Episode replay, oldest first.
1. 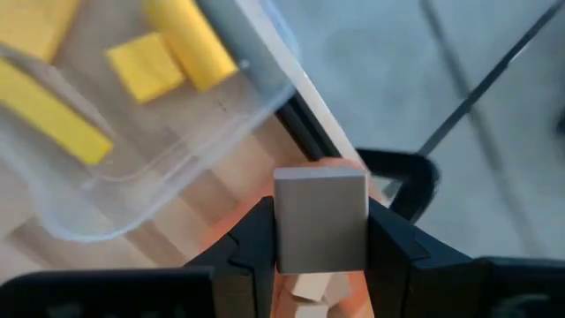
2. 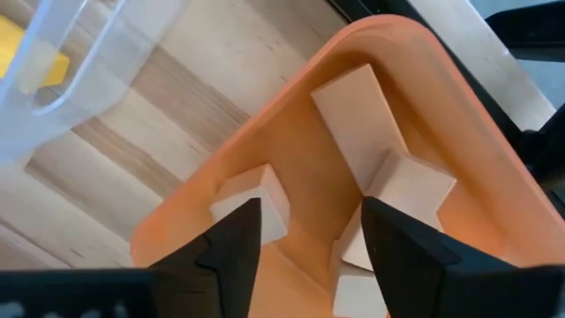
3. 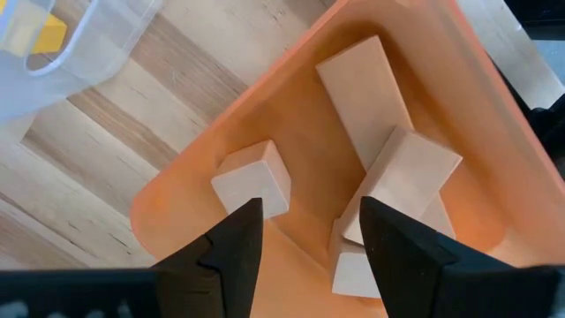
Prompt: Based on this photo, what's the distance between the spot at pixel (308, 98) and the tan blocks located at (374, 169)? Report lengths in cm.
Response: ~4.9 cm

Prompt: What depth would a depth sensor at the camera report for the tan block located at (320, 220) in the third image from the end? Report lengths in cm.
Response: ~8.6 cm

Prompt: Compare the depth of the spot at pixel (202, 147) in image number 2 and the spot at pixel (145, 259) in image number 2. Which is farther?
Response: The spot at pixel (202, 147) in image number 2

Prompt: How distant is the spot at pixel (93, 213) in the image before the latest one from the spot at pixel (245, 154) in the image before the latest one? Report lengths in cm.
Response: ~10.8 cm

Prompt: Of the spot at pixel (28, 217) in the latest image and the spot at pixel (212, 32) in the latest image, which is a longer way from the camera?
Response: The spot at pixel (28, 217) in the latest image

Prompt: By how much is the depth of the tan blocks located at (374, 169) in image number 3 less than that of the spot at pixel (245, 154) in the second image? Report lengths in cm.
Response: 2.2 cm

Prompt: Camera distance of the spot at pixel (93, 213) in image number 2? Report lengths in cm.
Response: ~18.0 cm

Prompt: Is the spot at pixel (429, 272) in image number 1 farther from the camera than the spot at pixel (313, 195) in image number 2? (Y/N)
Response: N

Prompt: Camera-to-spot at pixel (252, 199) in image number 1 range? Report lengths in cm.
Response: ~23.6 cm

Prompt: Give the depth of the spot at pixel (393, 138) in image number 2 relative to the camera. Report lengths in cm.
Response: ~13.7 cm

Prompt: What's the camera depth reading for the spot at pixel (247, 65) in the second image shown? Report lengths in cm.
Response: ~14.5 cm

